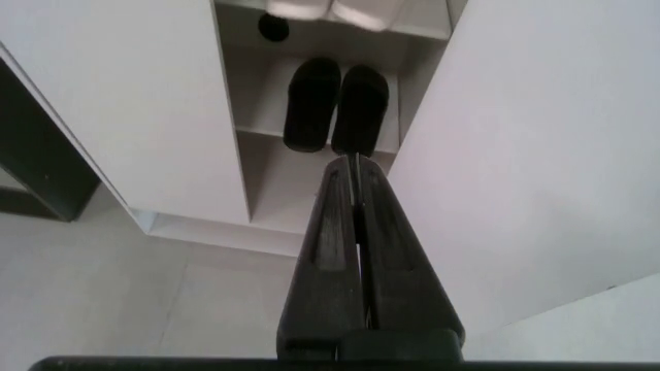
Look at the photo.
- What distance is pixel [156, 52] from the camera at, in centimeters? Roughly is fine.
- 42 centimeters
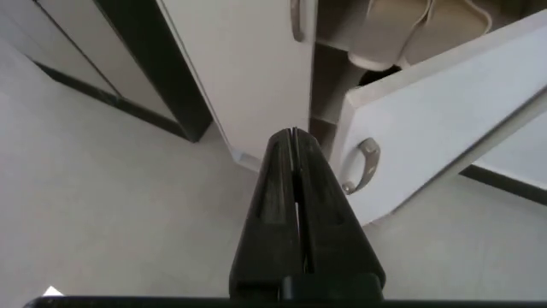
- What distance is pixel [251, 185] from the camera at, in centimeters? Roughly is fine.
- 95 centimeters
